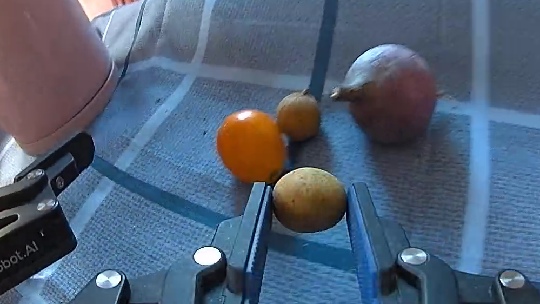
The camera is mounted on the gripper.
real distance the tan round fruit at pixel (310, 202) to the yellow fruit at pixel (250, 143) (millimeters) = 60
the yellow fruit at pixel (250, 143)_width (millimeters) = 36
